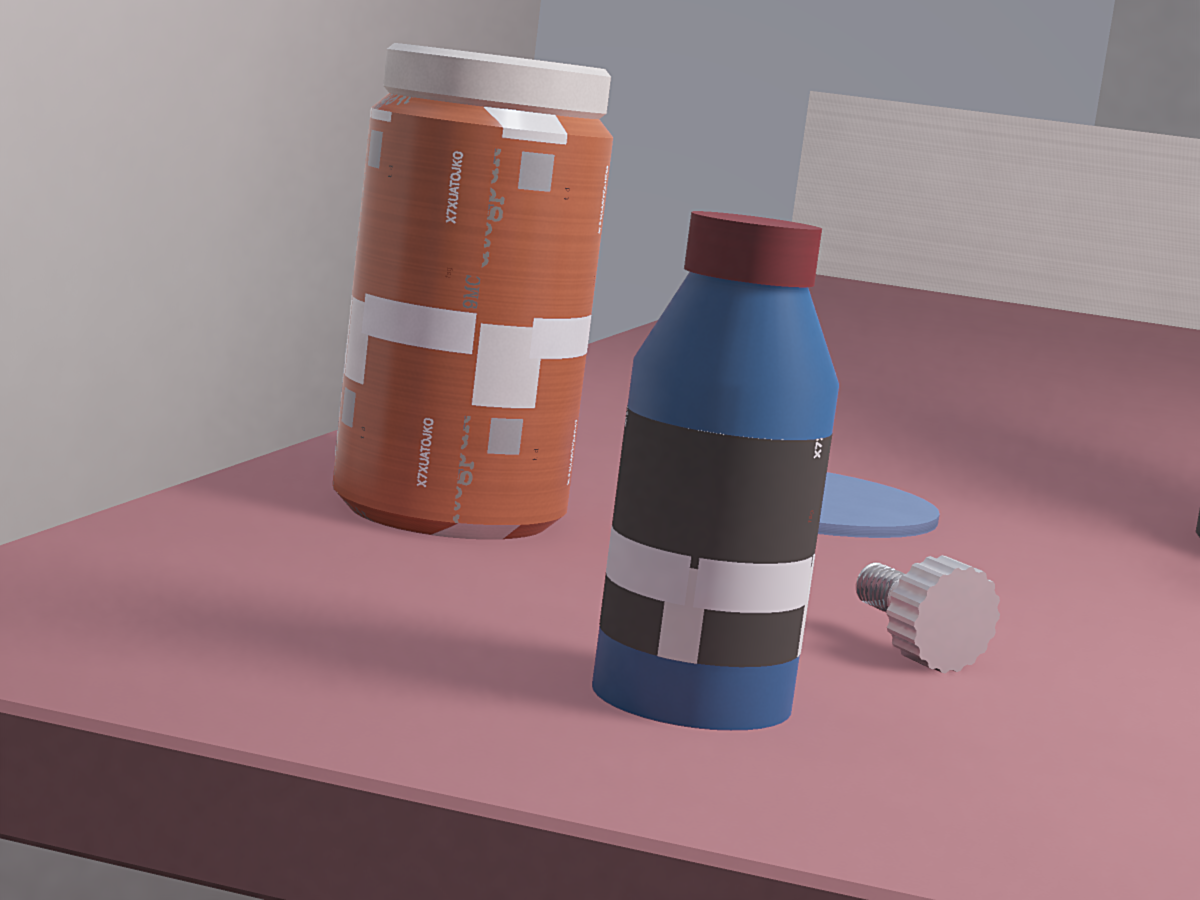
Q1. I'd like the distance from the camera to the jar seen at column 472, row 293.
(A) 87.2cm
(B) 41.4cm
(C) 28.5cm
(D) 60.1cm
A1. D

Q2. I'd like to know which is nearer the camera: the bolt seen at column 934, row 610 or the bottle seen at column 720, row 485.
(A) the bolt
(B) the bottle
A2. B

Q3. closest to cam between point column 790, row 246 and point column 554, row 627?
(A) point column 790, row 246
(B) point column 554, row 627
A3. A

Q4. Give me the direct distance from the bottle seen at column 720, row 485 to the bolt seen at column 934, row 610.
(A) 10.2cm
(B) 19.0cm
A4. A

